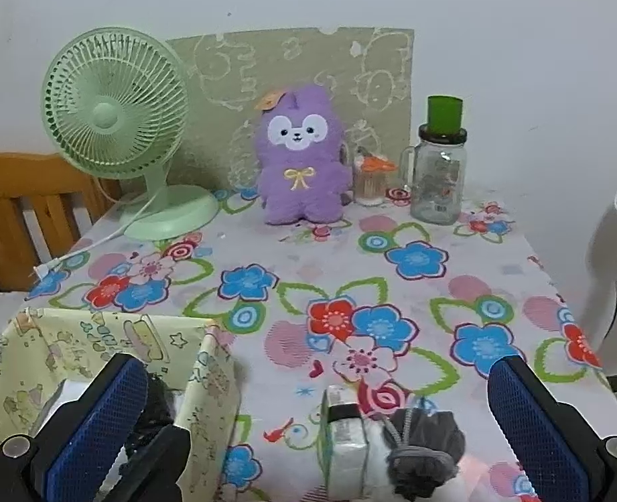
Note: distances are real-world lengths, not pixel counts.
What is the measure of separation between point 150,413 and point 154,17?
0.629 metres

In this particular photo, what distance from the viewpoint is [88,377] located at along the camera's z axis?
0.341m

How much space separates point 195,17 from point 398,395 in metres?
0.638

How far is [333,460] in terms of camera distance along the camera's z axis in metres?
0.237

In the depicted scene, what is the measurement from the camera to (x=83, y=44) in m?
0.419

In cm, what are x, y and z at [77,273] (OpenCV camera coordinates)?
(-33.8, 3.5, 53.6)

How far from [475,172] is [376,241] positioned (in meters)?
0.284

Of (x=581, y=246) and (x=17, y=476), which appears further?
(x=581, y=246)

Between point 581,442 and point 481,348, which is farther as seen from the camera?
point 481,348

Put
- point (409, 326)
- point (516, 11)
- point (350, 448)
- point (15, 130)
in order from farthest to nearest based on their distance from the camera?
1. point (15, 130)
2. point (516, 11)
3. point (409, 326)
4. point (350, 448)

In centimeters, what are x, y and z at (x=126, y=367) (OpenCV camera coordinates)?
(-4.9, 3.2, 10.0)

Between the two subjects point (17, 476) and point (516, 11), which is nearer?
point (17, 476)

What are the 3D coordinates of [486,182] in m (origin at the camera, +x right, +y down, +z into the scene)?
(0.333, -0.127, 0.716)

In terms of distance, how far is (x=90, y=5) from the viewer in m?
0.577

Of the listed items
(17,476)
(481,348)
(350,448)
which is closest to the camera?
(17,476)

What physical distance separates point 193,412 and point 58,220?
747 mm

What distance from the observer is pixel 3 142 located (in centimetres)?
72.0

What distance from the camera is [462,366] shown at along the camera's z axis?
37.0 centimetres

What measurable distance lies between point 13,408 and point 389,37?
703 millimetres

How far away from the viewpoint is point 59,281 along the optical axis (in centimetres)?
51.9

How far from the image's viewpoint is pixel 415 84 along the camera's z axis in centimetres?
63.9

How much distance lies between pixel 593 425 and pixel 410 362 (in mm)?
194

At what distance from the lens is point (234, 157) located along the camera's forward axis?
28.80 inches
